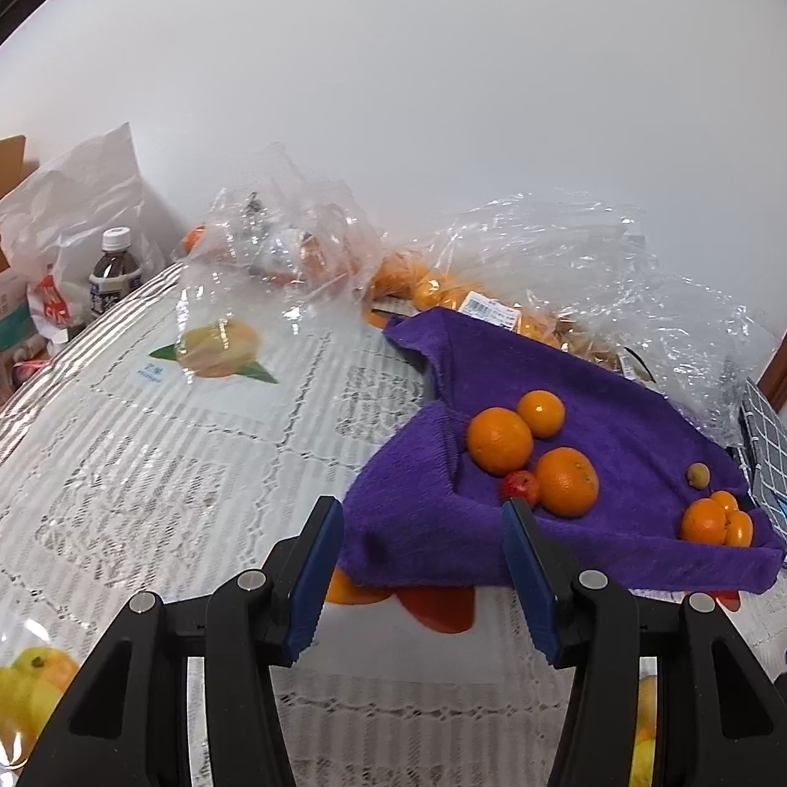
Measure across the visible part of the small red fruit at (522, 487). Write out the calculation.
True size ≈ 2.2 cm
Edges: (500, 484), (539, 490)
Size in the image = √((539 - 500)² + (490 - 484)²) = 39 px
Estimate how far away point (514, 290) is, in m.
0.404
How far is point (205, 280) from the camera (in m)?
0.216
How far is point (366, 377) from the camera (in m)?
0.266
